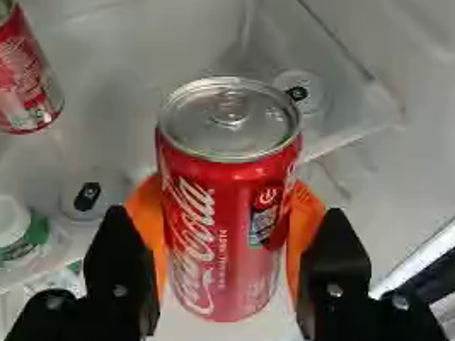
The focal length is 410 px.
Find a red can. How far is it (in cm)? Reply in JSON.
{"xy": [220, 149], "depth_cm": 12.6}
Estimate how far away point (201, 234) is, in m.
0.149
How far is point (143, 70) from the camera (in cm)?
51.0
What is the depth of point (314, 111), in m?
0.370
